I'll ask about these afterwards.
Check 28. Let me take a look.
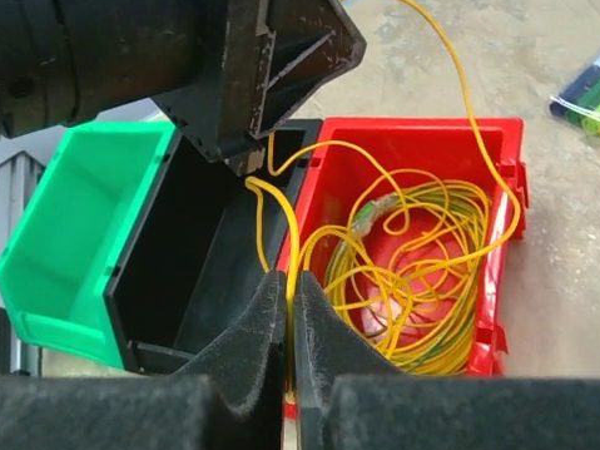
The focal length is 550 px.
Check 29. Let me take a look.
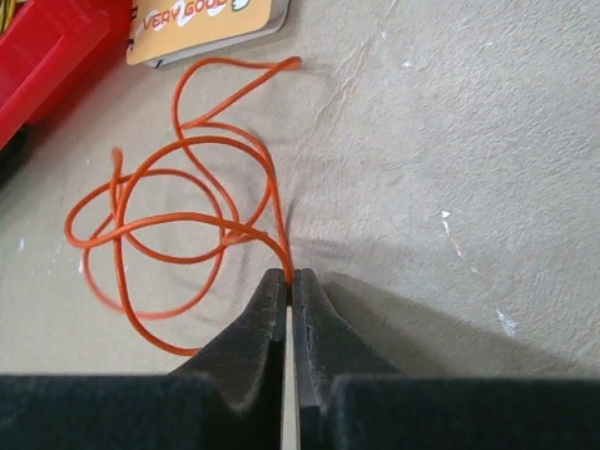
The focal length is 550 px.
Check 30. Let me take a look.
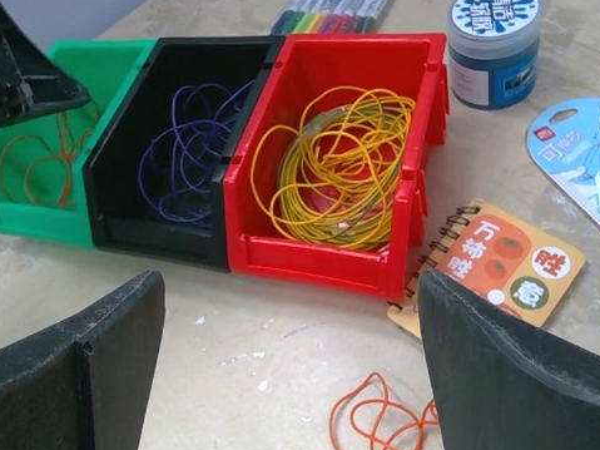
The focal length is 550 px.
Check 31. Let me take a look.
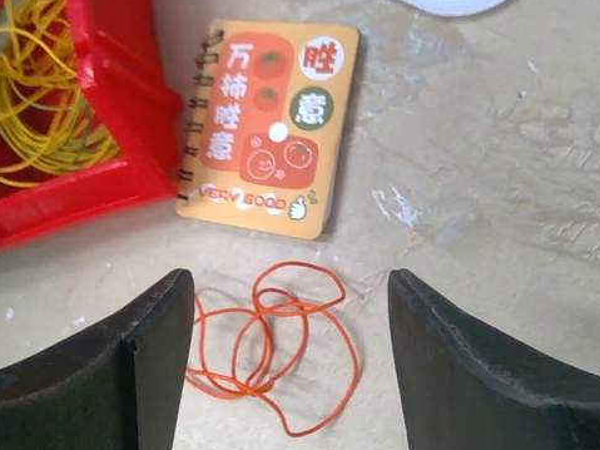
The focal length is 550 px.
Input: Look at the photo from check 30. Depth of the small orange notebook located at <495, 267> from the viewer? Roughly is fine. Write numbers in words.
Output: Thirty-four centimetres.
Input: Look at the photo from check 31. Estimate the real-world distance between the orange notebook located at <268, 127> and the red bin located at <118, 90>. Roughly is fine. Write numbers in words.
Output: Seven centimetres.
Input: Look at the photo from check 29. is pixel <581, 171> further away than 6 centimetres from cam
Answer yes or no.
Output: Yes.
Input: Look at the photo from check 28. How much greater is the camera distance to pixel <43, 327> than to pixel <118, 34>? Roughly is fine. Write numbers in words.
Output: Twenty-eight centimetres.
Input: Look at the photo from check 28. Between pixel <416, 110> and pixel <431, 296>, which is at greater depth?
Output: Pixel <416, 110>.
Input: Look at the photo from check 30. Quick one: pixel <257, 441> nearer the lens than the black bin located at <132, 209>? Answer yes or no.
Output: Yes.
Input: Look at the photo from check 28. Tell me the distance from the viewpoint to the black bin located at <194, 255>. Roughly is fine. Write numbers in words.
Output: Forty-two centimetres.
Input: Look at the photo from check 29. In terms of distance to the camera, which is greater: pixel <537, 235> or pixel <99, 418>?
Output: Pixel <537, 235>.
